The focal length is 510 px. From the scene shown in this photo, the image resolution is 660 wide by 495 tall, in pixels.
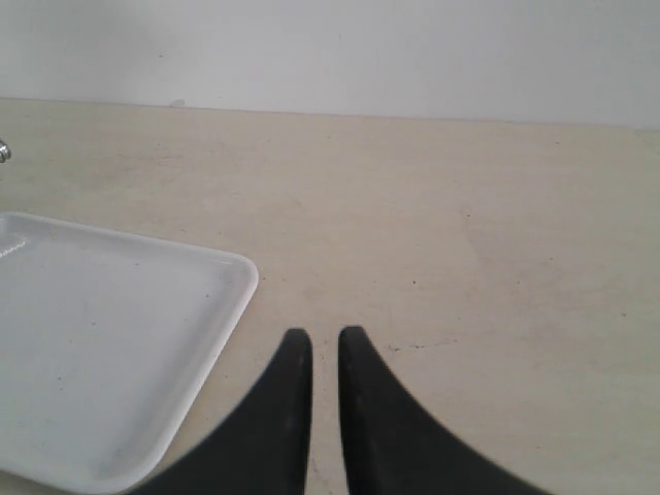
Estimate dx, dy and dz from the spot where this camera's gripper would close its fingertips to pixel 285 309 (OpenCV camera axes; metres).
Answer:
(-0.031, 0.029, 0.250)

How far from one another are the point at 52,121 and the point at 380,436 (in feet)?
2.290

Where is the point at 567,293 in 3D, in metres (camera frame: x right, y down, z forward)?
(0.182, 0.052, 0.391)

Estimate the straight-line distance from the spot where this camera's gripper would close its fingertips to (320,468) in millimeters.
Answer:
178

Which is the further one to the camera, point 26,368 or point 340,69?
point 340,69

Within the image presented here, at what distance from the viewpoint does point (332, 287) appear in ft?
1.285

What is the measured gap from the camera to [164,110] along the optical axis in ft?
2.257

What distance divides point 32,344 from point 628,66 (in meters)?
0.672

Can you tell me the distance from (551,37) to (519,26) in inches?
1.61

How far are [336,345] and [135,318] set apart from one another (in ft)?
0.468

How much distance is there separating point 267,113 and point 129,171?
0.704 ft

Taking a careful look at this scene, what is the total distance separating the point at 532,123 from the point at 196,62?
44.5 cm

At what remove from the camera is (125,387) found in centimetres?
31.1

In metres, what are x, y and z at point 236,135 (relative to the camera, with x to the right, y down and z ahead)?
(-0.114, -0.112, 0.629)

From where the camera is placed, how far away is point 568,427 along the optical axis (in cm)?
29.5

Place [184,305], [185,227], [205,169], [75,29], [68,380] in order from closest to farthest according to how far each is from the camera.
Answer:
[68,380] < [184,305] < [185,227] < [205,169] < [75,29]

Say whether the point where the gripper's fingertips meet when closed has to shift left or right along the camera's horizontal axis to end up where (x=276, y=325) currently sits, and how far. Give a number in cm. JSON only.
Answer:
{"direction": "left", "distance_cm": 3.6}

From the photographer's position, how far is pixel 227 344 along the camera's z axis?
341 mm

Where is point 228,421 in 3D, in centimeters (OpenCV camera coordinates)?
(-1.6, 3.0, 7.9)

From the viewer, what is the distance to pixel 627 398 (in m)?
0.312

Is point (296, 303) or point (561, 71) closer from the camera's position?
point (296, 303)

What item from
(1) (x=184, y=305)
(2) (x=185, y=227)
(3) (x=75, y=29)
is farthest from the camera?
(3) (x=75, y=29)

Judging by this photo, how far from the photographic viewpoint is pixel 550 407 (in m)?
0.305

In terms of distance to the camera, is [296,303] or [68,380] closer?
[68,380]

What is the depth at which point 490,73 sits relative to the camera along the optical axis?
63.3 centimetres

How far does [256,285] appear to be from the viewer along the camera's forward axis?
0.384 m

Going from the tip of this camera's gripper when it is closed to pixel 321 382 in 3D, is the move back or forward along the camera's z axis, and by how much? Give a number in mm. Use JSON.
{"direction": "forward", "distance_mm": 196}
